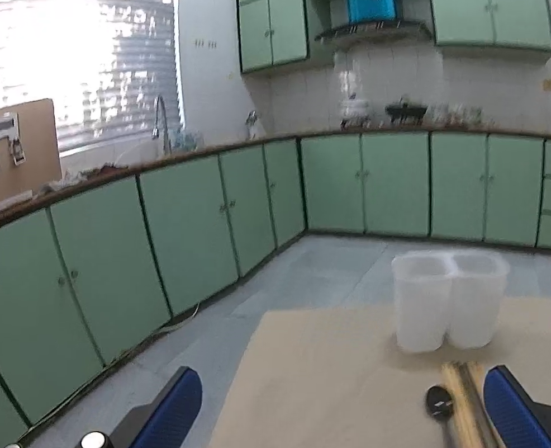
### Would you say the point at (351, 429) or the point at (247, 122) is farther from the camera?
The point at (247, 122) is the farther one.

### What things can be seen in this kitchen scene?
There are cabinets, a countertop, a window with a blind, a faucet, a range hood, a table, white containers, a dark spoon and some thin sticks.

### Checking: how far is the point at (188, 83) from my camera right now (metres)? No need to be exact.
It's about 2.2 m away.

### is the black spoon seen at (445, 427) further away than 0.6 m from cam
No.

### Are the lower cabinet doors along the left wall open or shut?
They are shut.

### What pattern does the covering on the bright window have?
It has horizontal stripes formed by the slats of a blind.

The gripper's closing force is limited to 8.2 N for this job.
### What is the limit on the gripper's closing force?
8.2 N

